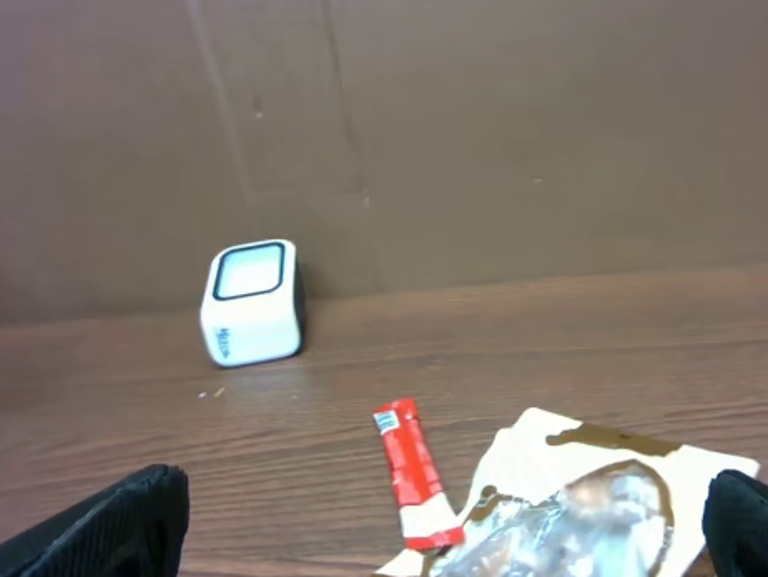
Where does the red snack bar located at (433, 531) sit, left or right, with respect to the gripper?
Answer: left
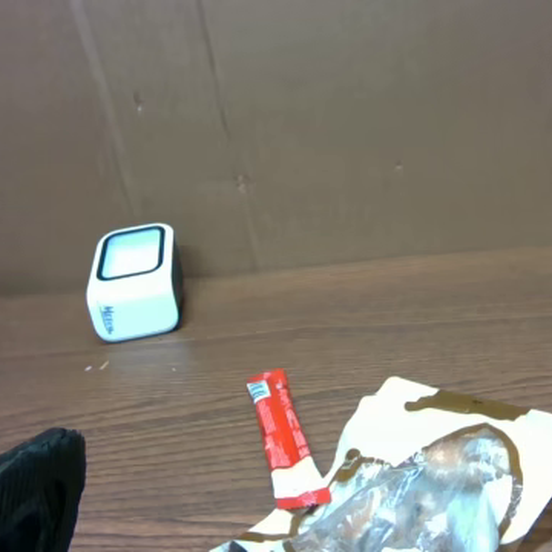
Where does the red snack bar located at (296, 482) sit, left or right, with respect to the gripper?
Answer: left
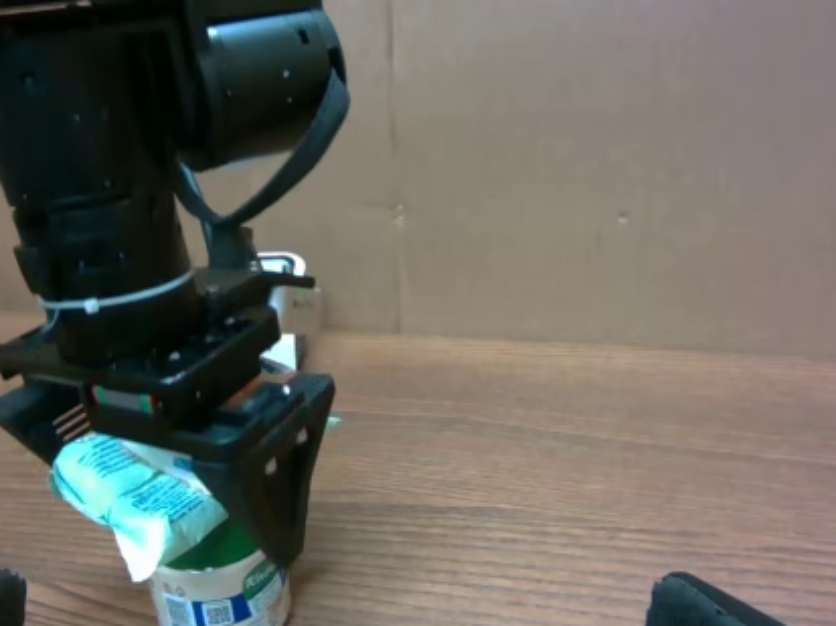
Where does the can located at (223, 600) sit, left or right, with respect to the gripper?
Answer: left
